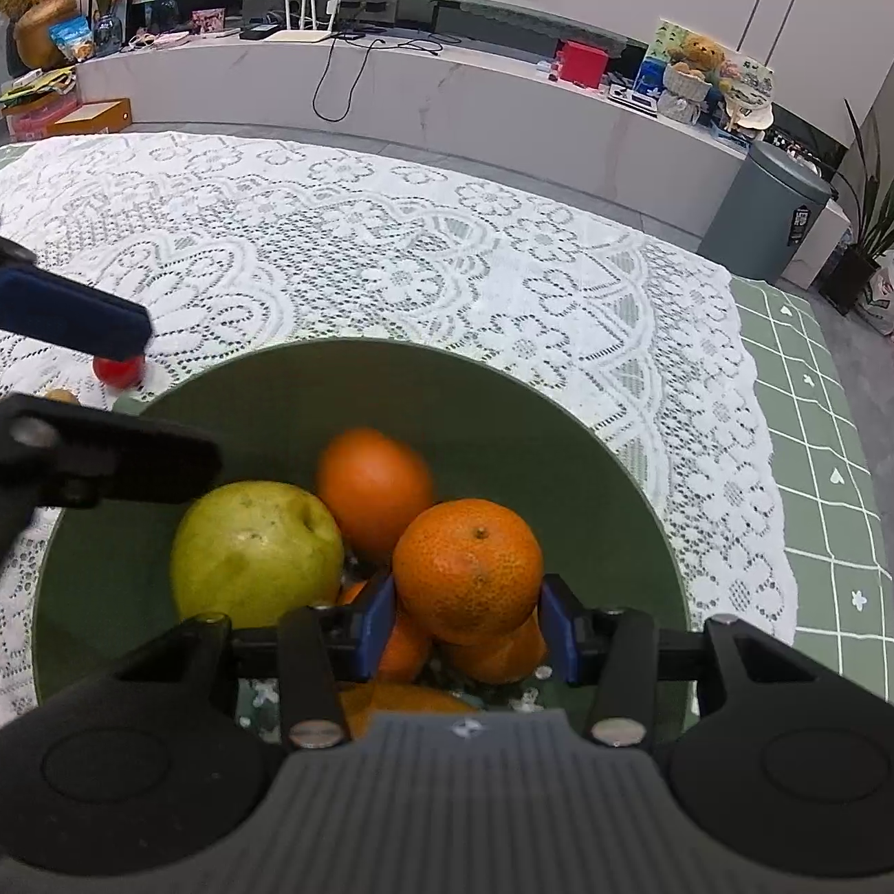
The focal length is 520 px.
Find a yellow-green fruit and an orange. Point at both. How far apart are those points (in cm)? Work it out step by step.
Yellow-green fruit: pixel (256, 551), depth ≈ 15.3 cm
Orange: pixel (467, 563), depth ≈ 13.4 cm
Difference in the image plane ≈ 6.7 cm
Depth difference = 15.3 − 13.4 = 1.9 cm
Distance = √(difference in the image plane² + depth difference²) = √(6.7² + 1.9²) = 7.0 cm
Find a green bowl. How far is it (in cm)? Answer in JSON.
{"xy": [489, 436], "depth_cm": 19.3}
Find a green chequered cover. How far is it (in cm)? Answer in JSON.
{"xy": [818, 463], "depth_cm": 31.4}
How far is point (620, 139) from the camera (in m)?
1.188
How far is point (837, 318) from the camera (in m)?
1.353
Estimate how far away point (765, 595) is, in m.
0.247
